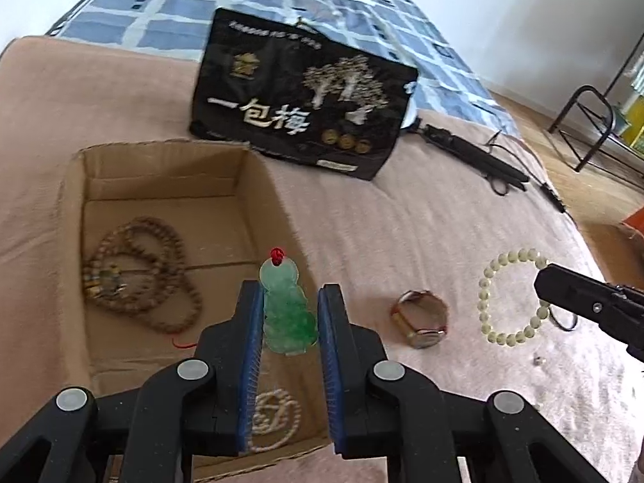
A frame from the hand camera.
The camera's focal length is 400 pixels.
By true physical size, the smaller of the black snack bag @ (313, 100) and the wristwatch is the wristwatch.
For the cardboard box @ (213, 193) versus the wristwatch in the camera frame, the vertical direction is up.
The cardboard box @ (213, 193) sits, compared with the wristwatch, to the left in the photo.
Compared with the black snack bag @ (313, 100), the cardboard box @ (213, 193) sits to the left in the photo.
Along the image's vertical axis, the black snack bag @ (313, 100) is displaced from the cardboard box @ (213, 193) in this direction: up.
